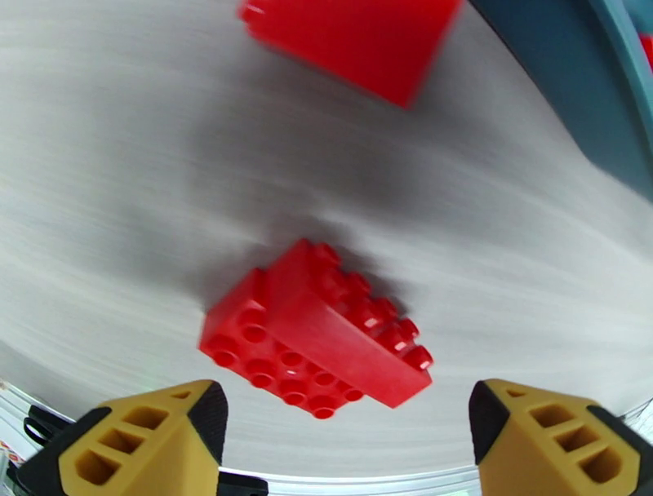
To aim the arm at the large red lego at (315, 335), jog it 1 cm left and 2 cm up.
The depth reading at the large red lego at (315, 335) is 9 cm.
